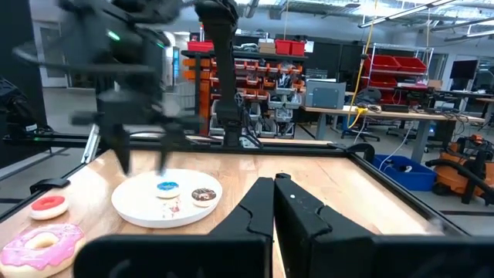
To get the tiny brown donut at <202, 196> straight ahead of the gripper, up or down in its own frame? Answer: down
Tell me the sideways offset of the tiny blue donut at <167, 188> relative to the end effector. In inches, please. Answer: left 6.5 inches
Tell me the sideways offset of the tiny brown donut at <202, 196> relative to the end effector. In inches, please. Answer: left 3.8 inches
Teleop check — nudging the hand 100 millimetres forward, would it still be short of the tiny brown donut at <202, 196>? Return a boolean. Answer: true
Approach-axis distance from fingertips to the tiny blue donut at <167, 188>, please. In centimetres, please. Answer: 31.8 centimetres
